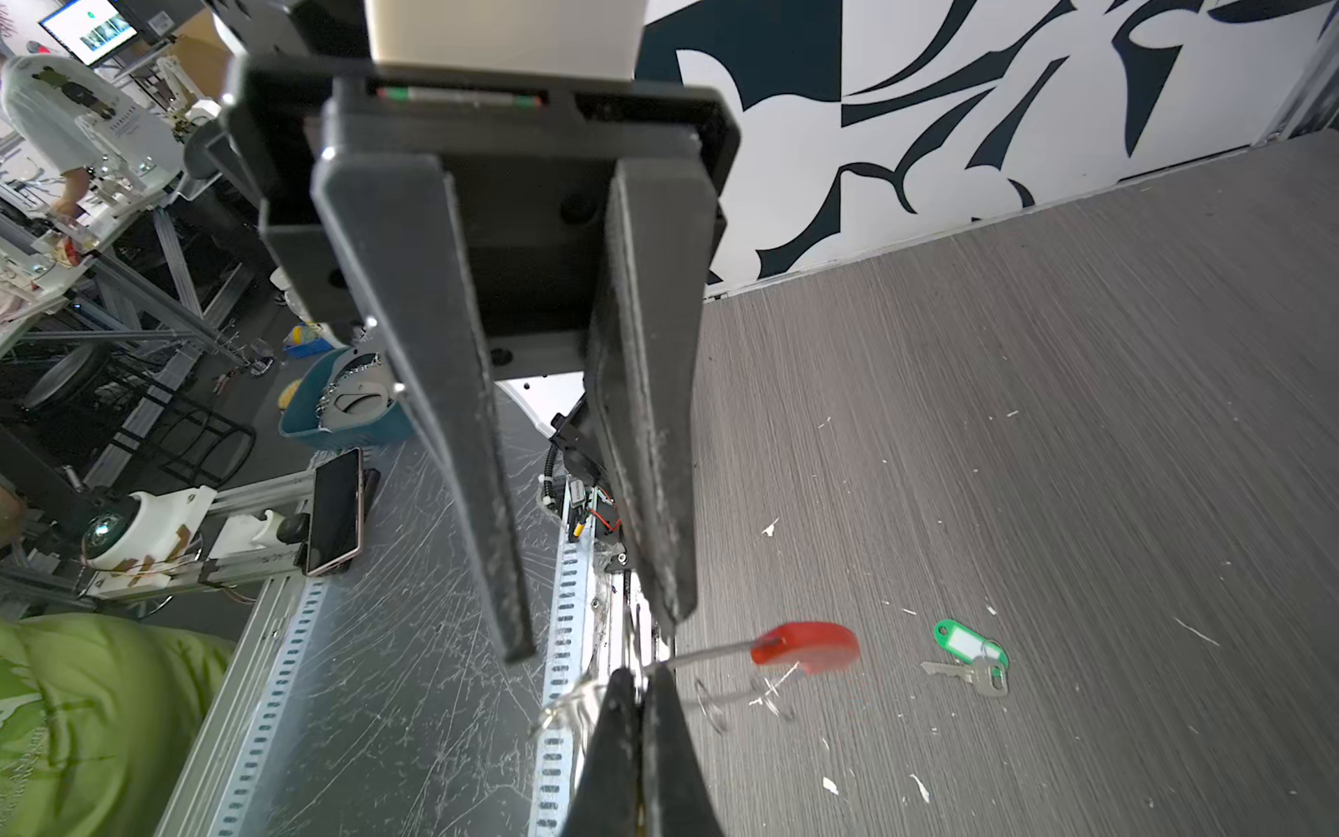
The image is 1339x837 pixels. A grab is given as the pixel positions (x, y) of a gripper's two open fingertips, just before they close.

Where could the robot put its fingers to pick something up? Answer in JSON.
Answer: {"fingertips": [[787, 612], [806, 672]]}

